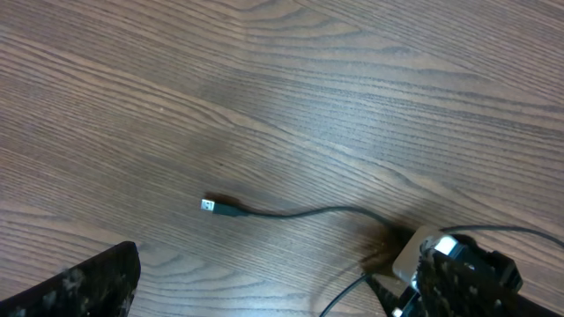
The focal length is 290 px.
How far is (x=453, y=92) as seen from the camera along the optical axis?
30.1 cm

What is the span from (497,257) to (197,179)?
0.27 meters

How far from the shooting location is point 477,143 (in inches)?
12.04

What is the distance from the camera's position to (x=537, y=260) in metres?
0.32

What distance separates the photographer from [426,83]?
0.30 meters

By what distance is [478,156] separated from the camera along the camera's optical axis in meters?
0.31

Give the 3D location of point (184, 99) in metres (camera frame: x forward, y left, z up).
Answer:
(0.291, 0.100, 0.060)

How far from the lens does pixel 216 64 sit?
29.0 centimetres

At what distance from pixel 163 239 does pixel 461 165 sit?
1.078 feet

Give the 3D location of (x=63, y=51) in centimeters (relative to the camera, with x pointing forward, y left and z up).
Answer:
(28.3, 21.9, 10.8)

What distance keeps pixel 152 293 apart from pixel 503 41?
0.46 m

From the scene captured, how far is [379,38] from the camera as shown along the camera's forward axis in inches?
11.56

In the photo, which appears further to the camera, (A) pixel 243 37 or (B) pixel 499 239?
(B) pixel 499 239

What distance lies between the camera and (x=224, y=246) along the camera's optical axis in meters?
0.30

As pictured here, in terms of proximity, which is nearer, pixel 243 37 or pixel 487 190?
pixel 243 37

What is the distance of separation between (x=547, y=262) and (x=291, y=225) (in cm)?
29.3

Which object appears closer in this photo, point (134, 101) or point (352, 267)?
point (134, 101)

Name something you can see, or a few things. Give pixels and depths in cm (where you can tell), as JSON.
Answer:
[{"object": "cable", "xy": [307, 212]}, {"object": "plug", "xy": [210, 205], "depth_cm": 29.3}]
